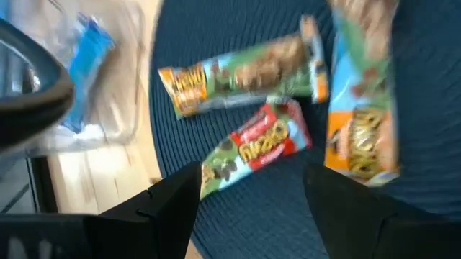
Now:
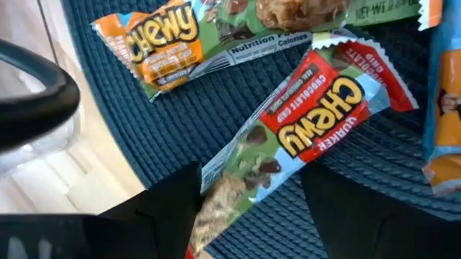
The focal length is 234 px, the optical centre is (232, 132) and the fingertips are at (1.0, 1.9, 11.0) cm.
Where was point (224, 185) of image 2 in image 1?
[202, 173]
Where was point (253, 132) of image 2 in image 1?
[225, 143]
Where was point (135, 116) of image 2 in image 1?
[168, 128]
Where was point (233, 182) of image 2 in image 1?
[207, 170]
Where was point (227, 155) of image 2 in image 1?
[210, 158]
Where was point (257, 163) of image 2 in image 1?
[224, 162]
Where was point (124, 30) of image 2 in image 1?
[173, 78]
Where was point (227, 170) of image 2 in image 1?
[206, 164]
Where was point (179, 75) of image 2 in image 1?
[195, 107]
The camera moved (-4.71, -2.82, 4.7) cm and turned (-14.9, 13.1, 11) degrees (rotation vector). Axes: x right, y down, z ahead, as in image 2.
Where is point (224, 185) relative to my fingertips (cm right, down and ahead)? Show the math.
Match in image 1: (202, 173)
Lens distortion: small
With the camera's turn undone = (202, 173) rotated by (14.9, -13.1, -11) degrees = (149, 123)
Disparity in x = 149 − 224 = -75 px
Pixels from centre = 149 − 232 = -83 px
Depth = (focal length × move right − pixels from centre × move ahead) ÷ disparity = (234 × (-4.71) − (-83) × 4.7) ÷ (-75) = (-1102.14 − (-390.1)) ÷ (-75) = -712.04 ÷ (-75) = 9.5 cm
Right of the camera = (x − centre x) × depth ÷ focal length = (224 − 232) × 9.5 ÷ 234 = -0.3 cm
Down from the camera = (y − centre y) × depth ÷ focal length = (185 − 132) × 9.5 ÷ 234 = 2.2 cm
From the fingertips = (right, down, depth) − fingertips = (-0.3, 2.2, 9.5) − (1.0, 1.9, 11.0) = (-1.3, 0.3, -1.5) cm
Would closing now pinch that exact spot? yes
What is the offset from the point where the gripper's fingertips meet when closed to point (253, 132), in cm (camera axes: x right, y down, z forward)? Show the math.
Match in image 1: (225, 143)
Lens distortion: small
With the camera's turn undone = (225, 143) rotated by (14.9, -13.1, -11) degrees = (166, 87)
Disparity in x = 166 − 253 = -87 px
Pixels from centre = 166 − 232 = -66 px
Depth = (focal length × move right − pixels from centre × move ahead) ÷ disparity = (234 × (-4.71) − (-66) × 4.7) ÷ (-87) = (-1102.14 − (-310.2)) ÷ (-87) = -791.94 ÷ (-87) = 9.1 cm
Right of the camera = (x − centre x) × depth ÷ focal length = (253 − 232) × 9.1 ÷ 234 = 0.8 cm
Down from the camera = (y − centre y) × depth ÷ focal length = (132 − 132) × 9.1 ÷ 234 = 0.0 cm
From the fingertips = (right, down, depth) − fingertips = (0.8, 0.0, 9.1) − (1.0, 1.9, 11.0) = (-0.2, -1.9, -1.9) cm
Would closing now pinch that exact spot? no
